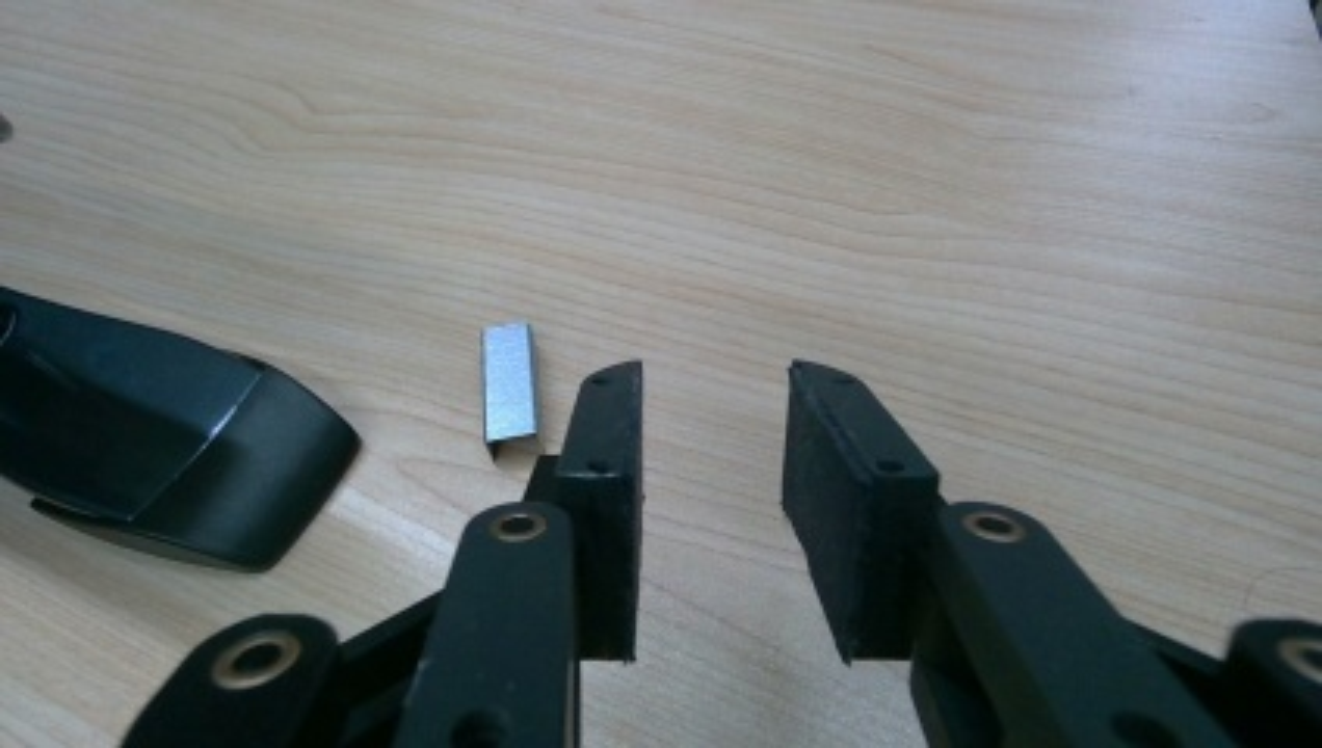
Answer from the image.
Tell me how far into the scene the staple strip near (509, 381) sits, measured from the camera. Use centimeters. About 16.6cm from the camera.
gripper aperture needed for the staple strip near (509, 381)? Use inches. Roughly 0.5in.
